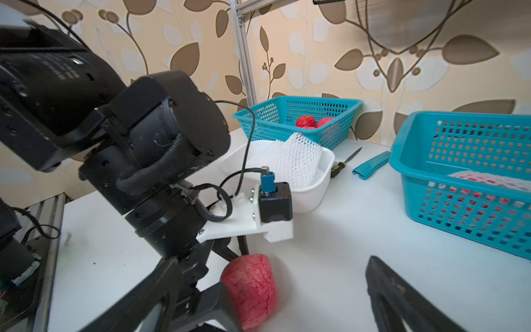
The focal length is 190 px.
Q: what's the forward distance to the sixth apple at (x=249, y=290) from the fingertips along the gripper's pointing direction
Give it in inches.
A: Approximately 2.5 inches.
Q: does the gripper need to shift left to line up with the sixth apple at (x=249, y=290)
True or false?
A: True
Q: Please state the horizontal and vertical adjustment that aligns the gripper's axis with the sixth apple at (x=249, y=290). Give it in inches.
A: Left 0.9 inches; down 4.8 inches.
